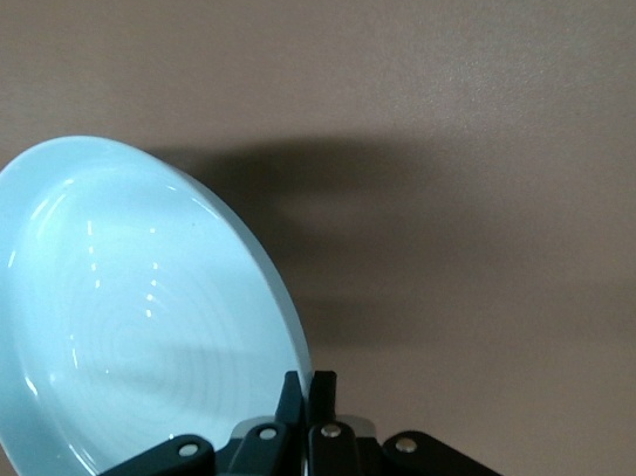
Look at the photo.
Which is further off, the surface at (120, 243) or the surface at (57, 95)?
The surface at (57, 95) is more distant.
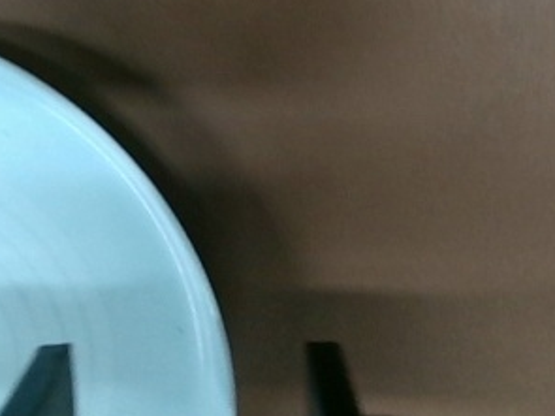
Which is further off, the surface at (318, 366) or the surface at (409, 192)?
The surface at (409, 192) is more distant.
